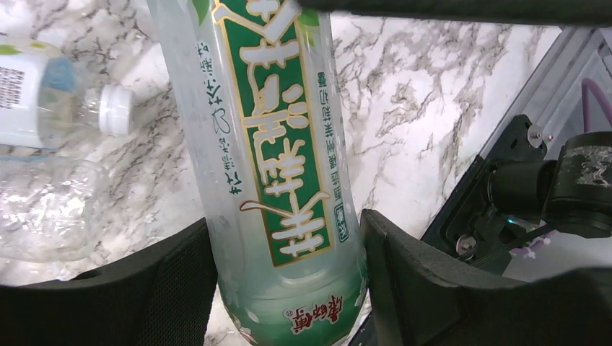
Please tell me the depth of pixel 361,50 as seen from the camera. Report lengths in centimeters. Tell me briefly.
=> Close to 30.9cm.
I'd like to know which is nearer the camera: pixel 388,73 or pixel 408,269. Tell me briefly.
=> It looks like pixel 408,269 is nearer.
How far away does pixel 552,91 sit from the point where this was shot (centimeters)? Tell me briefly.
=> Roughly 42.7cm.
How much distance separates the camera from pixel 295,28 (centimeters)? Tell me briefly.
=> Roughly 8.8cm from the viewpoint.
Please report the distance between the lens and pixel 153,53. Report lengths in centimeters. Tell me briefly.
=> Approximately 23.6cm.
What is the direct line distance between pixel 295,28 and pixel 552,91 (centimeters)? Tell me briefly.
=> About 48.7cm apart.
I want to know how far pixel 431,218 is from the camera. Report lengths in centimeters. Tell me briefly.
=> Roughly 34.3cm from the viewpoint.
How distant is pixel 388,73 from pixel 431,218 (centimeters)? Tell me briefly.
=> It comes to 16.3cm.
